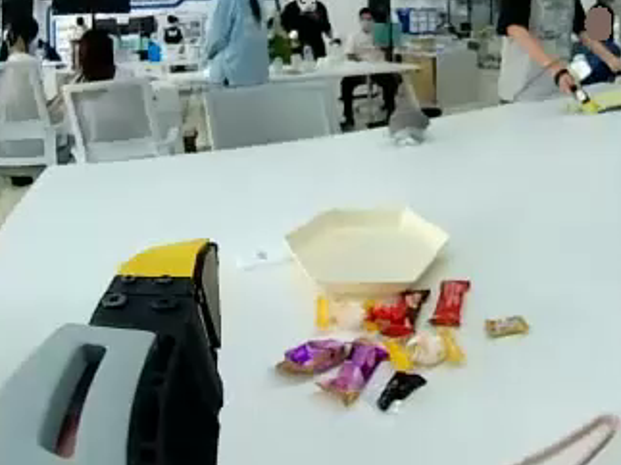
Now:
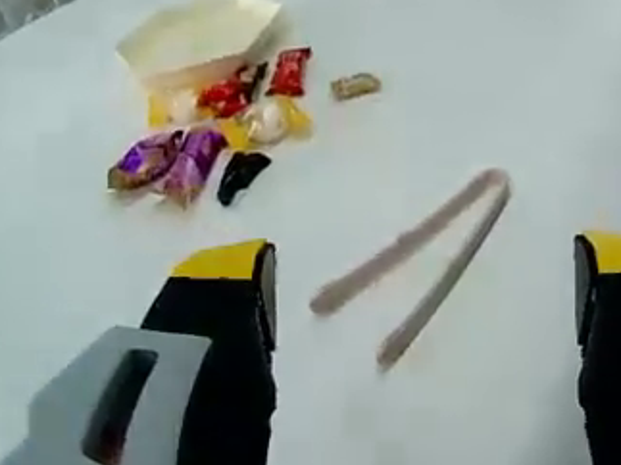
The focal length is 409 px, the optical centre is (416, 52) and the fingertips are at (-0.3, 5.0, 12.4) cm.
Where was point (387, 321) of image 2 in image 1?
out of view
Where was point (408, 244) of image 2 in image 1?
[528, 464]
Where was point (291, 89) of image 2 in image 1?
[450, 321]
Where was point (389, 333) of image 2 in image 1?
out of view
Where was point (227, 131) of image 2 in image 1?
[392, 351]
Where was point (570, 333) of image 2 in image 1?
out of view
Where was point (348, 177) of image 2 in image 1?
[491, 406]
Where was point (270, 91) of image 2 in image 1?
[432, 320]
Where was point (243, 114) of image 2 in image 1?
[408, 339]
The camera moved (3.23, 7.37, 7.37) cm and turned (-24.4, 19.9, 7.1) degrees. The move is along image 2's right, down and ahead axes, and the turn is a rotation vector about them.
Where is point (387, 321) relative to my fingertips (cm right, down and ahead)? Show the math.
In image 1: out of view, so can't triangulate
Depth ≈ 17.3 cm
Right of the camera ≈ -1.5 cm
Down from the camera ≈ 13.5 cm
Offset = (right, down, depth) − fingertips = (-1.5, 13.5, 17.3) − (-0.3, 5.0, 12.4) = (-1.2, 8.5, 4.9) cm
If I closed now, would that point be between the fingertips? no
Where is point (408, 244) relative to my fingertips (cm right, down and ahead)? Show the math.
In image 1: (528, 464)
Lens distortion: too large to triangulate
Depth ≈ 21.7 cm
Right of the camera ≈ -0.5 cm
Down from the camera ≈ 11.1 cm
Offset = (right, down, depth) − fingertips = (-0.5, 11.1, 21.7) − (-0.3, 5.0, 12.4) = (-0.2, 6.1, 9.3) cm
If I closed now, would that point be between the fingertips? no
